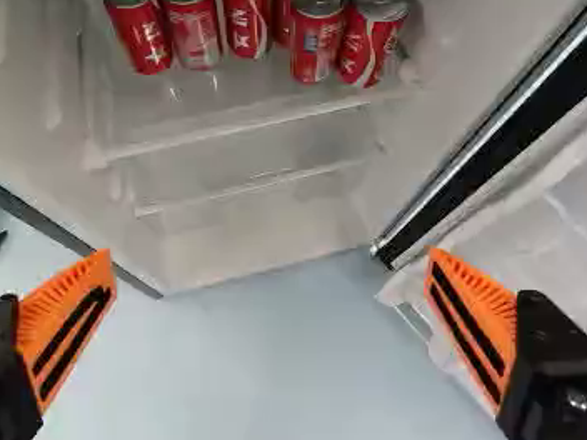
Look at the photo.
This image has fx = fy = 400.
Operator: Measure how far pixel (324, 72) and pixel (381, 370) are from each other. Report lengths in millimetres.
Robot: Best guess: 552 mm.
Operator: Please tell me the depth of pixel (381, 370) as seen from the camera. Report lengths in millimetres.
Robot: Around 760 mm.
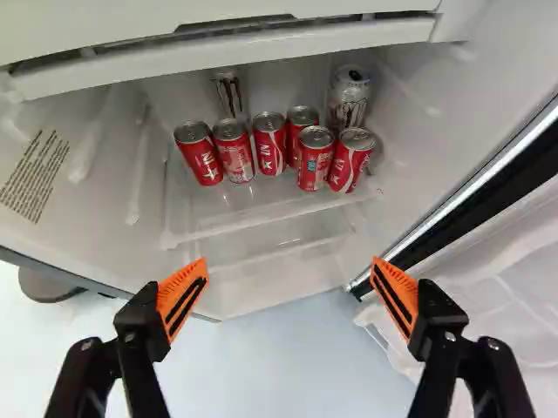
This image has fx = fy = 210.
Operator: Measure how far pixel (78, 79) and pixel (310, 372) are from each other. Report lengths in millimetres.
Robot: Best guess: 724 mm.
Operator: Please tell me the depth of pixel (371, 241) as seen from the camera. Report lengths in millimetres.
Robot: Around 476 mm.
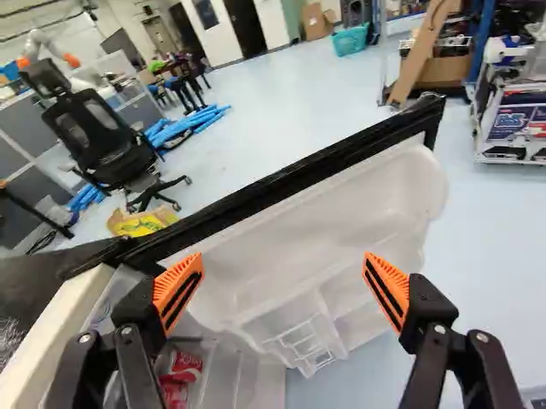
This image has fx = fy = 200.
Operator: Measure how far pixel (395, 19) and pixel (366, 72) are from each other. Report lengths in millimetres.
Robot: Best guess: 1508 mm.
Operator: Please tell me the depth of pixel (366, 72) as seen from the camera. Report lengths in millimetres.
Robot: Around 2655 mm.
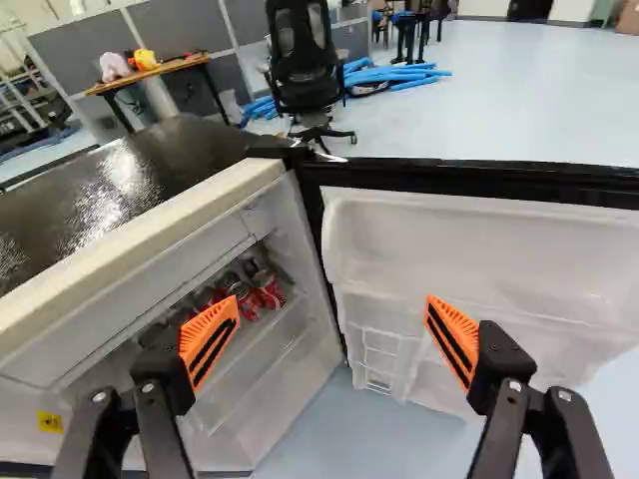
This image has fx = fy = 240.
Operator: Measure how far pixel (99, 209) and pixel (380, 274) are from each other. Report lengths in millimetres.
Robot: Best guess: 370 mm.
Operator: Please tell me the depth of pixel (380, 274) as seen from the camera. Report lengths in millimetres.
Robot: Around 360 mm.
